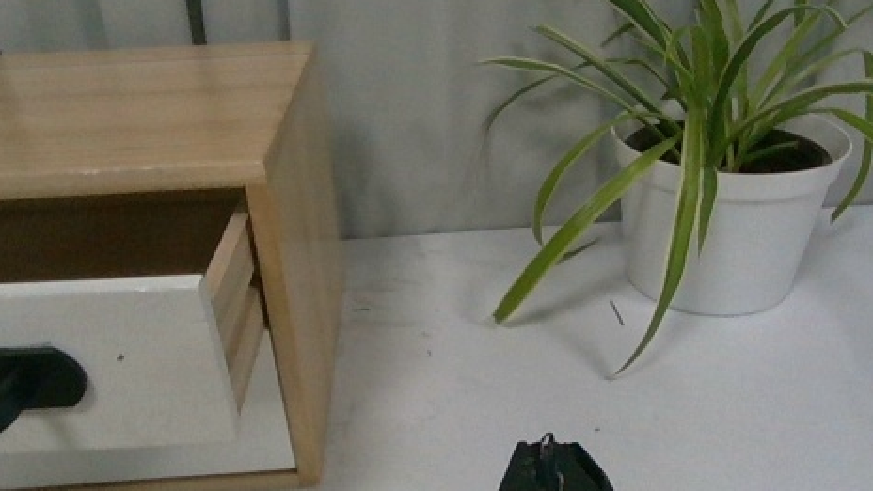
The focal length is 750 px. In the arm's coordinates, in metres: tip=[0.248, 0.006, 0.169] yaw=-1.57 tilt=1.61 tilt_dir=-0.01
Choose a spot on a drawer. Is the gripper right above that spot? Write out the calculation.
Drawer: at (130, 358)
Where the gripper would land: below the image
Offset right in the image ≈ -0.132 m
Offset up in the image ≈ 0.162 m
Image right, in the arm's axes = (cos(yaw), sin(yaw)) = (cos(-1.57), sin(-1.57)) = (0.001, -1.000)
Image up, in the arm's axes = (-sin(yaw), cos(yaw)) = (1.000, 0.001)
Move = offset right × image right + offset up × image up = -0.132 × (0.001, -1.000) + 0.162 × (1.000, 0.001) = (0.162, 0.132) m
Target = tip + move = (0.248, 0.006) + (0.162, 0.132) = (0.410, 0.138) m
Length of the move = √(0.162² + 0.132²) = 0.209 m
Lined up (within 0.02 m)? 0.209 ≥ 0.02, so no
